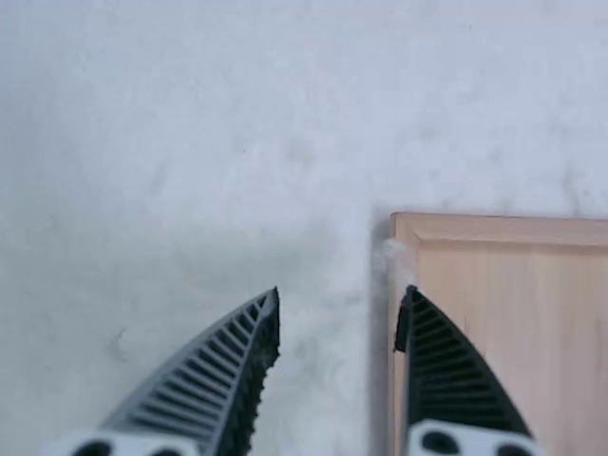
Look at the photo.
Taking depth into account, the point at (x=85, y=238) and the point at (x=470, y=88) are 15.6 centimeters apart.
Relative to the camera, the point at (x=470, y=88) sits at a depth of 17.0 centimeters.
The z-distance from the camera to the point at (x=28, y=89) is 15.9 centimeters.
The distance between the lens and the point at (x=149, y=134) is 16.0 centimeters.
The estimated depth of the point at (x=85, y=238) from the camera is 15.4 centimeters.
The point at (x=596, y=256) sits 16.3 centimeters from the camera.
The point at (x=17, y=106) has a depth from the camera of 15.8 centimeters.
